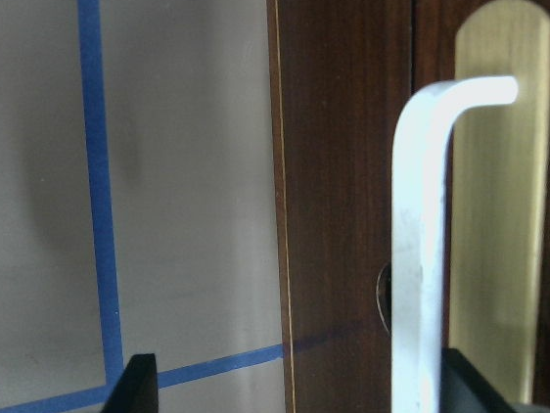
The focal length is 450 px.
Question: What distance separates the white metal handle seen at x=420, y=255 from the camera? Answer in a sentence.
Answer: In this image, the depth of the white metal handle seen at x=420, y=255 is roughly 12.0 cm.

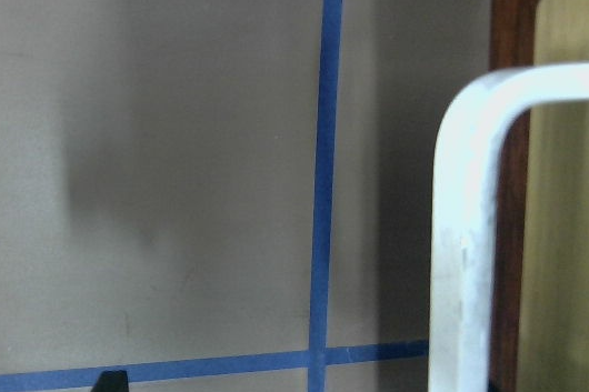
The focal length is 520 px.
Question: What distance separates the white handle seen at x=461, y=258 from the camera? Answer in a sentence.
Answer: In this image, the depth of the white handle seen at x=461, y=258 is roughly 14.0 cm.

